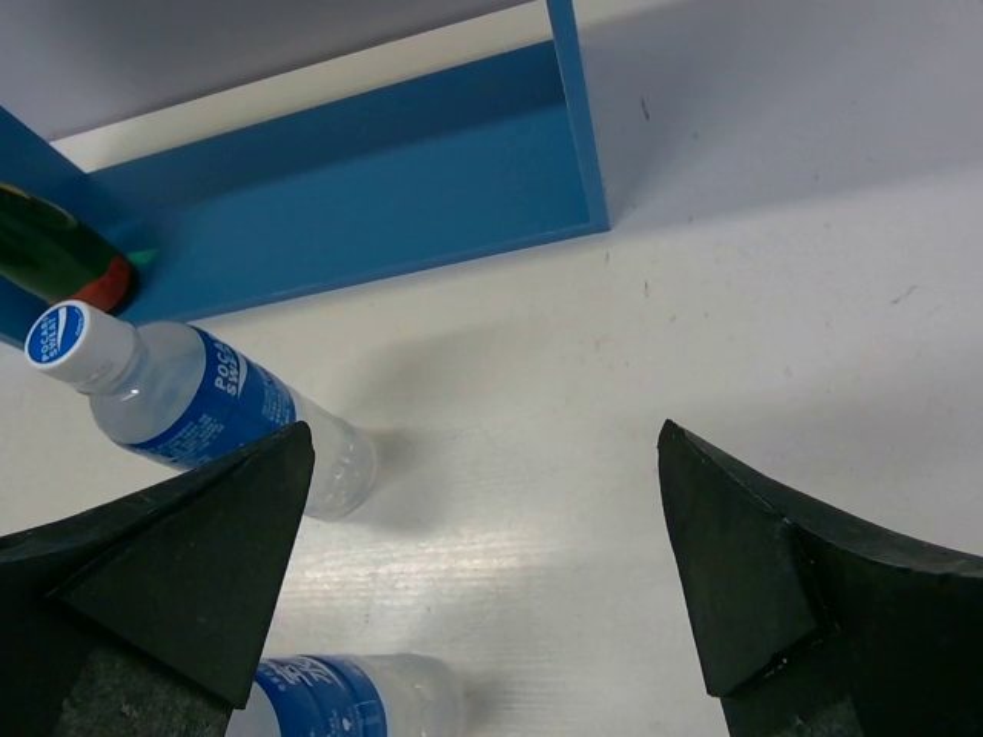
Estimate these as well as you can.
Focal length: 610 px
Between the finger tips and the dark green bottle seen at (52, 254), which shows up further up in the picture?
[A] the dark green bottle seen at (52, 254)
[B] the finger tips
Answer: A
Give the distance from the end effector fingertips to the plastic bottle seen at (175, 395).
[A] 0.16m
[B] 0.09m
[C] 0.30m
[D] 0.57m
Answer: A
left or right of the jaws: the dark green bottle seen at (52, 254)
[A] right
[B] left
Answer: B
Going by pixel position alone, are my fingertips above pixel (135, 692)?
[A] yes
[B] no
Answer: A
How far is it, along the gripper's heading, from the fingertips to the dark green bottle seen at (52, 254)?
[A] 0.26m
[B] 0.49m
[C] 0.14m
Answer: A
